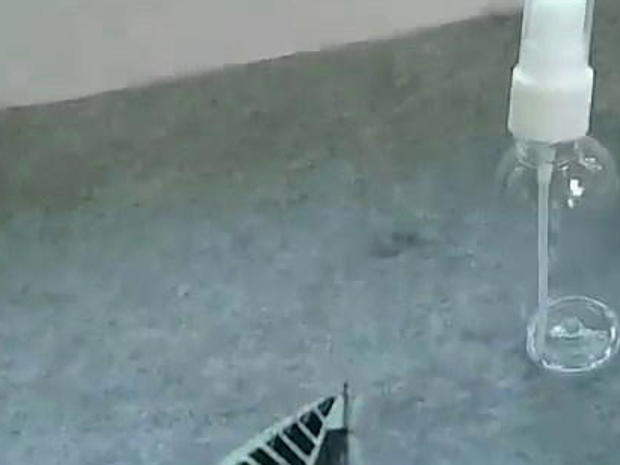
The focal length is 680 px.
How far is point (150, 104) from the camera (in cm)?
49.6
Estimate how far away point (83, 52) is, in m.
0.513
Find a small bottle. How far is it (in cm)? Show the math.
Position in the image: (557, 169)
Opposite edges: (503, 181), (614, 166)
Apparent size = √((614 - 503)² + (181 - 166)²) = 112 px
Actual size ≈ 3.3 cm
Distance from the camera = focal length × actual size / apparent size = 680 × 3.3 / 112 = 20.0 cm
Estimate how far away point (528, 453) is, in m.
0.249
